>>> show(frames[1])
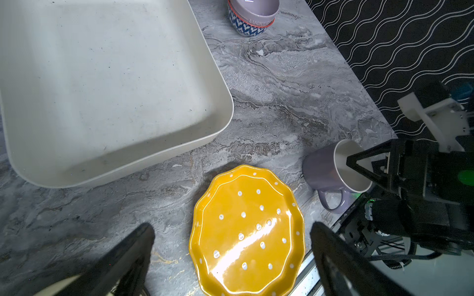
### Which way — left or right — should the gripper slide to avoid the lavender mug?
Left

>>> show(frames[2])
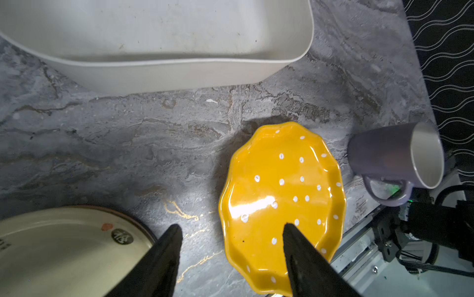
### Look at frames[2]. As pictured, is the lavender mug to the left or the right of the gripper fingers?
Right

